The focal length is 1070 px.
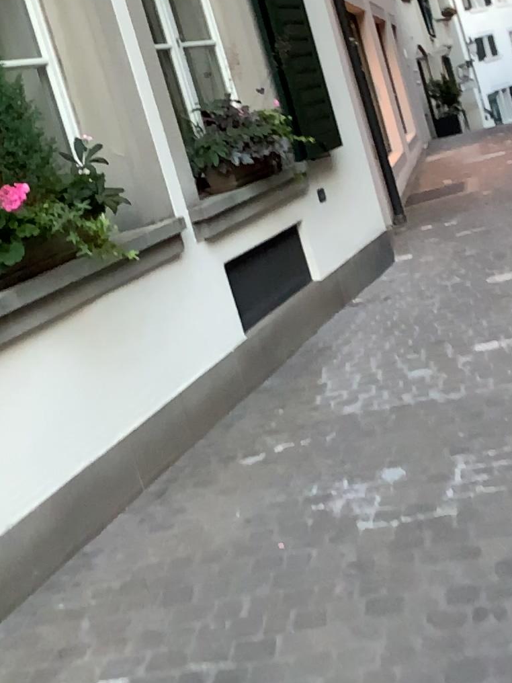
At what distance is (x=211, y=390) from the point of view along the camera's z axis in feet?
15.2

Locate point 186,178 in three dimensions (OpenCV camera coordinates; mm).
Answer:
(-309, -725, 4746)

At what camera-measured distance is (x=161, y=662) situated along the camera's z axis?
276 cm

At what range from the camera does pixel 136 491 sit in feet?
13.1

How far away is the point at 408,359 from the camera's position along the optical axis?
490 centimetres

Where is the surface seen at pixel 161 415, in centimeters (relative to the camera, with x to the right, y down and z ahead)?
(-36, 28, 420)

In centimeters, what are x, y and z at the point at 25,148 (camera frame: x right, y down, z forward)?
(-79, -67, 369)

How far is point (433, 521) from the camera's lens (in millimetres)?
3146

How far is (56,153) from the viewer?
3.95 meters

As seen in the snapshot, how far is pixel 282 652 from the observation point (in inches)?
105

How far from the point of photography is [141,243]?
441cm

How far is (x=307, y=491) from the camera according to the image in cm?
363
